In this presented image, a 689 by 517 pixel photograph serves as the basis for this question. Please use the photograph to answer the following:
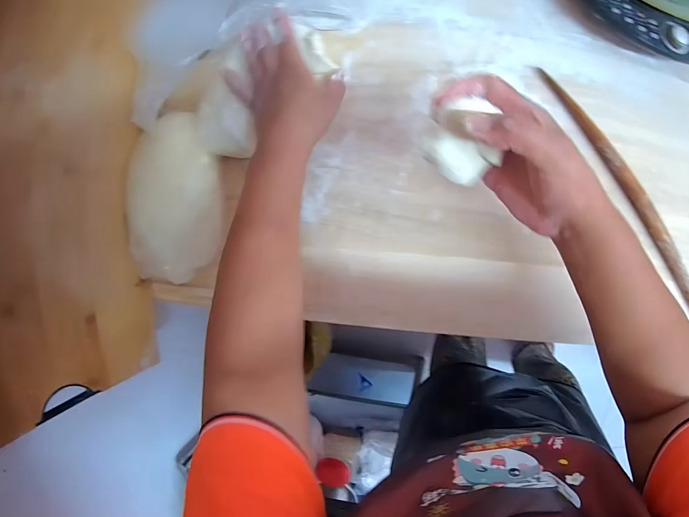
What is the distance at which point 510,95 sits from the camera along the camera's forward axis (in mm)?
219

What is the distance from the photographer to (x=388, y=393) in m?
1.173

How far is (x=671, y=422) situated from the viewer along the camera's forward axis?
7.63 inches

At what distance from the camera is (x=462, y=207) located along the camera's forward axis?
40.5 centimetres

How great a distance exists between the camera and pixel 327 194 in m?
0.439

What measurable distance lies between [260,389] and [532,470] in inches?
9.34

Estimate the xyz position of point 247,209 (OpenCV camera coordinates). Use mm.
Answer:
(-90, -45, 328)

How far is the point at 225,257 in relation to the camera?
32.7 centimetres

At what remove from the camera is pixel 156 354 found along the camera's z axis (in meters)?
0.542

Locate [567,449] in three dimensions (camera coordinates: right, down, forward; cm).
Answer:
(18.9, 16.4, 24.3)

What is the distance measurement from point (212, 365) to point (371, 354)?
1030 millimetres

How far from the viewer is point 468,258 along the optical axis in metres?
0.420

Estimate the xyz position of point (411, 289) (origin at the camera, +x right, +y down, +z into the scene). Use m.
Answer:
(0.079, 0.036, 0.434)

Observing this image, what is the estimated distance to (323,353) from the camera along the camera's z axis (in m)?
1.072
